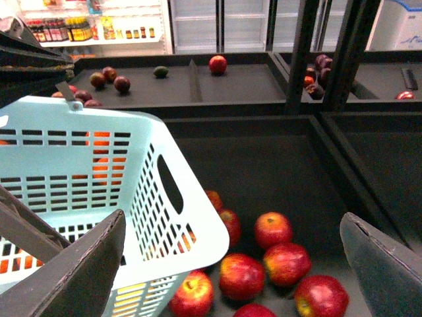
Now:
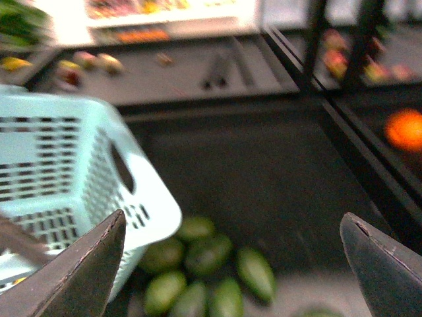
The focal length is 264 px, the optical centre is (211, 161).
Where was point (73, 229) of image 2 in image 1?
hidden
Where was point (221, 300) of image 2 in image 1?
out of view
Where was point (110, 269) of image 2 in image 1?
on the gripper
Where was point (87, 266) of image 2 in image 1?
on the gripper
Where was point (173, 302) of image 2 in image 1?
out of view
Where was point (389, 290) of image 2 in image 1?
on the gripper
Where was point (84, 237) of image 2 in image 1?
on the gripper
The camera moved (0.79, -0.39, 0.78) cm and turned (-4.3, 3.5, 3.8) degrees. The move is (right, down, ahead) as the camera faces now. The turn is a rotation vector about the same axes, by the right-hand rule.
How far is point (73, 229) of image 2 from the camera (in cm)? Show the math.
Match in image 1: hidden, so can't triangulate
Estimated depth ≈ 45.0 cm
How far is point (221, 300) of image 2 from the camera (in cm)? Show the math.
Match in image 1: out of view, so can't triangulate
Estimated depth ≈ 42.5 cm
